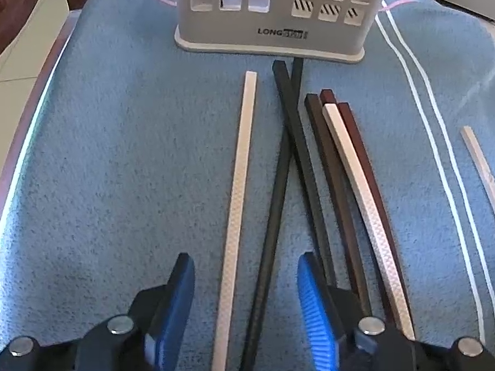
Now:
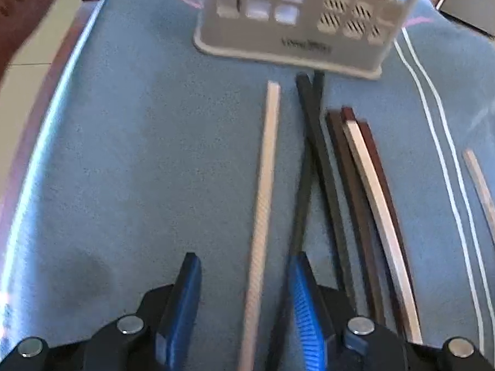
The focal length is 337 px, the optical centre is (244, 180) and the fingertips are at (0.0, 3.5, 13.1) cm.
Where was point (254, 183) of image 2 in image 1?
[230, 170]
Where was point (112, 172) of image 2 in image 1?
[92, 168]
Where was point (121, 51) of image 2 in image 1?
[102, 53]
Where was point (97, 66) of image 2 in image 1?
[79, 69]
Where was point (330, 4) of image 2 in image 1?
out of view
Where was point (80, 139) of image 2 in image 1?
[63, 139]
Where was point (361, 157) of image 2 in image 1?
[341, 139]
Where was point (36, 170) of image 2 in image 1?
[23, 168]
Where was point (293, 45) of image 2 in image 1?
[269, 34]
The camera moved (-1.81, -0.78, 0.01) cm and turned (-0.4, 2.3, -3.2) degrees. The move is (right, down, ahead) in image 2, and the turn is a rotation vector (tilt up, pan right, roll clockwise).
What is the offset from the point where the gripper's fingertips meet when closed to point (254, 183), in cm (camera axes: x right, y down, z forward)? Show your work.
Same point in image 1: (230, 170)
Lens distortion: small
Without the rotation = (230, 170) rotated by (0.4, -2.3, 3.2) degrees = (217, 166)
Parallax in x = 217 - 254 = -37 px
Pixels from centre = 217 - 244 = -27 px
Depth = (focal length · move right - pixels from centre · move ahead) / parallax = (337 · (-1.81) - (-27) · 0.01) / (-37) = (-609.97 - (-0.27)) / (-37) = -609.7 / (-37) = 16.5 cm
Right of the camera = (x - centre x) · depth / focal length = (254 - 244) · 16.5 / 337 = 0.5 cm
Down from the camera = (y - centre y) · depth / focal length = (183 - 180) · 16.5 / 337 = 0.1 cm
Offset = (right, down, depth) - fingertips = (0.5, 0.1, 16.5) - (0.0, 3.5, 13.1) = (0.5, -3.4, 3.4) cm
Would closing now pinch that exact spot? no
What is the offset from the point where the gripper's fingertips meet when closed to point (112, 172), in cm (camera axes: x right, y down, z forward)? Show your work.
Same point in image 1: (92, 168)
Lens distortion: too large to triangulate
Estimated depth ≈ 14.6 cm
Right of the camera ≈ -6.0 cm
Down from the camera ≈ -0.4 cm
Offset = (right, down, depth) - fingertips = (-6.0, -0.4, 14.6) - (0.0, 3.5, 13.1) = (-6.0, -3.9, 1.5) cm
Would closing now pinch that exact spot? no
